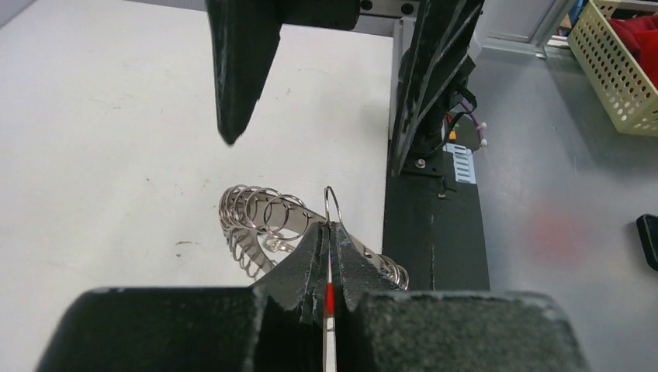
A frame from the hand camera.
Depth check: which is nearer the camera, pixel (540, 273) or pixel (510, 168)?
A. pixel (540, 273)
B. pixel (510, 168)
A
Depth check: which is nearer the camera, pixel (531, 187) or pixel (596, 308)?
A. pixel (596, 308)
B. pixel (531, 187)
A
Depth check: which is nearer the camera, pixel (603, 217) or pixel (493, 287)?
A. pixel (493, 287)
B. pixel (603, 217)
A
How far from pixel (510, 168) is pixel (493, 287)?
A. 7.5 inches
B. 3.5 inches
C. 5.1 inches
A
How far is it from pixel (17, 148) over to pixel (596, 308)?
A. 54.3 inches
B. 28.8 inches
B
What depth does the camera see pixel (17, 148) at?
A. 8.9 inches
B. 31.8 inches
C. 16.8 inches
C
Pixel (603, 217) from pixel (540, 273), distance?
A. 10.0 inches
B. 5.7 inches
B
